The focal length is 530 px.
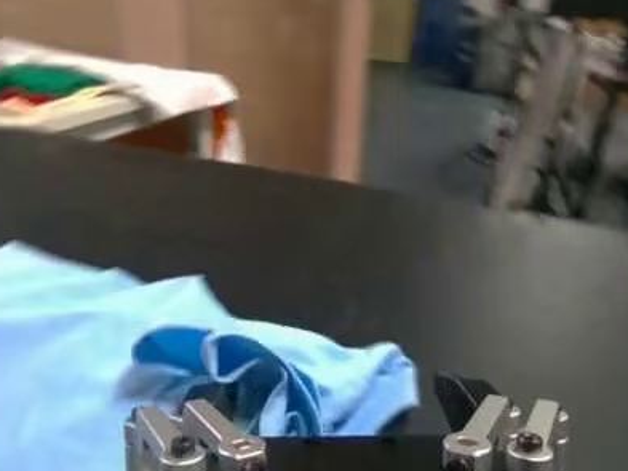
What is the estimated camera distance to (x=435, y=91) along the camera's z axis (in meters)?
5.690

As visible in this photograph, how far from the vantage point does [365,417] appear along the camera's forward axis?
0.242m

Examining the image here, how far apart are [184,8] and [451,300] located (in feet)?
5.473

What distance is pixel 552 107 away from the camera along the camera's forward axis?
7.228 feet

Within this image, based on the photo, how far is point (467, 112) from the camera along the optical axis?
15.956 ft

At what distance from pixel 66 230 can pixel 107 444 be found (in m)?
0.259

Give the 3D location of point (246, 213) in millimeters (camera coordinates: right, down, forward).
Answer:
(-61, -20, 481)

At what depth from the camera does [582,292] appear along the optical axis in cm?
37.6

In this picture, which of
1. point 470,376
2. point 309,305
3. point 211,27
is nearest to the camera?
point 470,376

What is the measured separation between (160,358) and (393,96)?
17.581 ft

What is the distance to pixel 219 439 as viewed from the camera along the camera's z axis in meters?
0.159

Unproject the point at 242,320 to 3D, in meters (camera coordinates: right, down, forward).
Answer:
(-0.046, 0.054, 0.332)

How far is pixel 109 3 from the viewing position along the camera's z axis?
6.849ft

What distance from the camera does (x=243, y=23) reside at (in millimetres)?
1782

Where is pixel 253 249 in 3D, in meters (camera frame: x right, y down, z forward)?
(-0.048, 0.012, 0.417)

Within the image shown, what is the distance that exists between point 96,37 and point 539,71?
1918 millimetres

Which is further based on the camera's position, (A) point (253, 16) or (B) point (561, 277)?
(A) point (253, 16)

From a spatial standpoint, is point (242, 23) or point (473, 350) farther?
point (242, 23)

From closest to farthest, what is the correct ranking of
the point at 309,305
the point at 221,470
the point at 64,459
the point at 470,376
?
the point at 221,470 < the point at 64,459 < the point at 470,376 < the point at 309,305

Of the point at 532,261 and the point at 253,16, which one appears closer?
the point at 532,261

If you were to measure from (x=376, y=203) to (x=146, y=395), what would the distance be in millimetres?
308

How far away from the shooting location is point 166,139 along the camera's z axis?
47.19 inches

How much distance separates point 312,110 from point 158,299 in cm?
169.7
